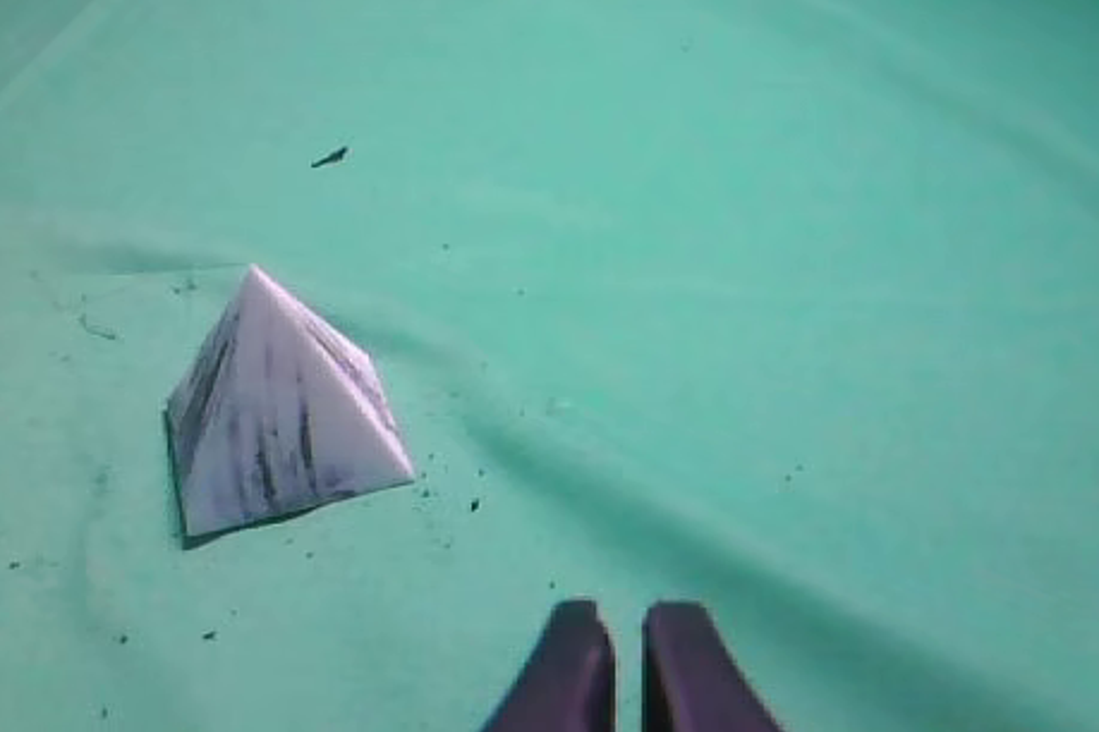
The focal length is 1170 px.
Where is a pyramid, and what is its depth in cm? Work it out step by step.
Location: (278, 419)
Edge pixels: (240, 284), (301, 508)
Span in pixels = √((301 − 240)² + (508 − 284)²) = 232 px
True span ≈ 6.1 cm
Distance from the camera = focal length × true span / span in pixels = 1170 × 6.1 / 232 = 30.8 cm
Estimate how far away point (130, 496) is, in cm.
32.0
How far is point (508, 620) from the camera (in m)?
0.288
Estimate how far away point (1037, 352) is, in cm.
38.0
